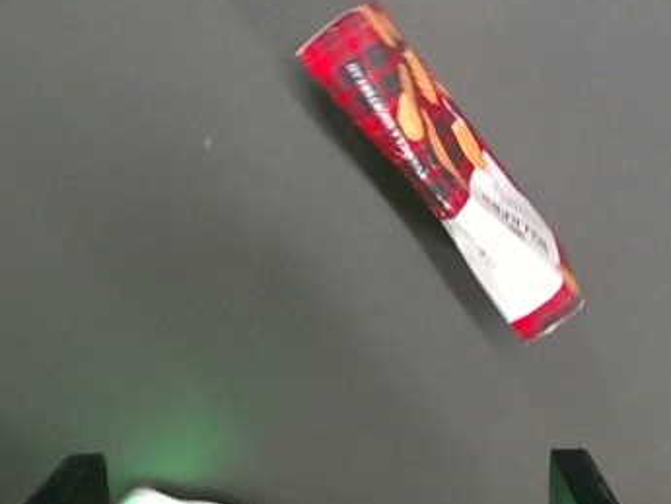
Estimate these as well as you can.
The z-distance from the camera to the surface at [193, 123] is 526 millimeters.
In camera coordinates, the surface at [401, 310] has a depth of 549 millimeters.
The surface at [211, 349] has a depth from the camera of 579 millimeters.
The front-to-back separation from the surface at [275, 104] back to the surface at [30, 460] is 117 millimeters.
